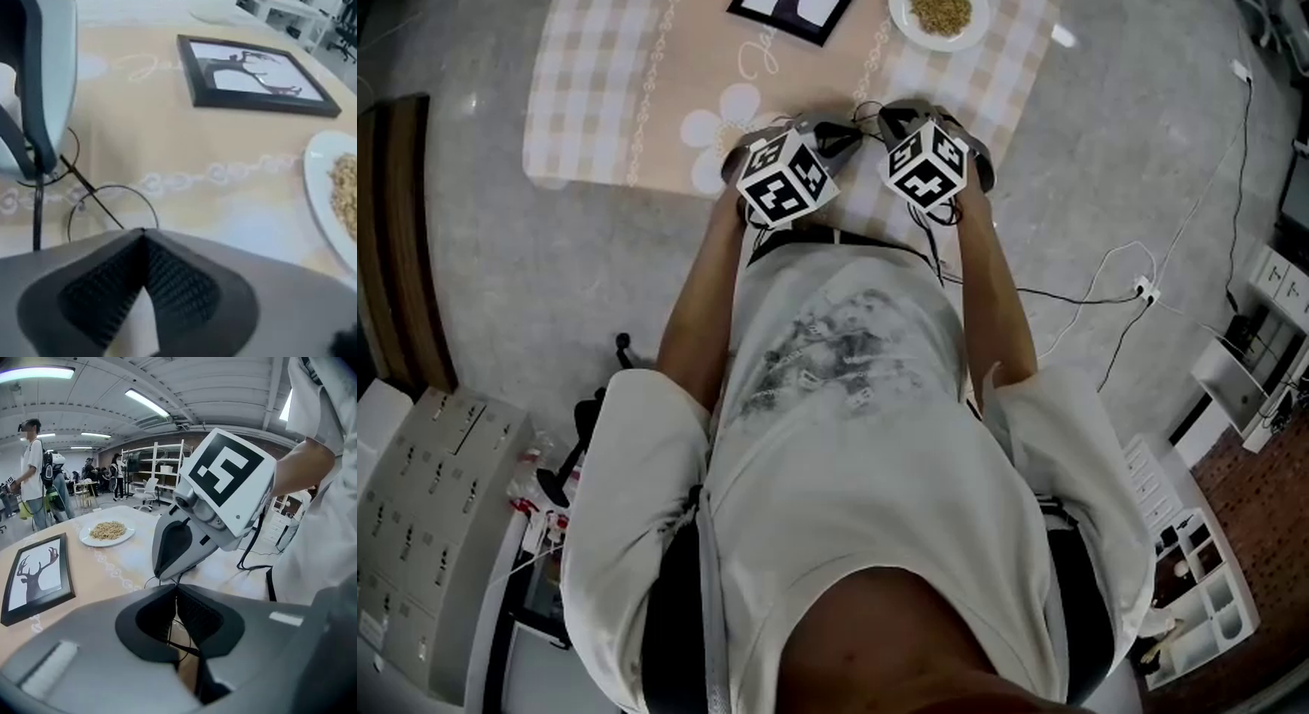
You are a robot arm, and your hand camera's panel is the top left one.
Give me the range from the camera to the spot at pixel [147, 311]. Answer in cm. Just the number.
11.2
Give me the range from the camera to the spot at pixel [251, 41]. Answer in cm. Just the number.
31.1
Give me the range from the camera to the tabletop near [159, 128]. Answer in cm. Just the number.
16.8
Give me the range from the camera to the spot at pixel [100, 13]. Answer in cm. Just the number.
29.1
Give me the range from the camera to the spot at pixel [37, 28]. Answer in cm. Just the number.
5.6
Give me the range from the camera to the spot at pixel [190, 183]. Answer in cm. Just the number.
14.7
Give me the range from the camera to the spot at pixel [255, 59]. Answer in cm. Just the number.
25.2
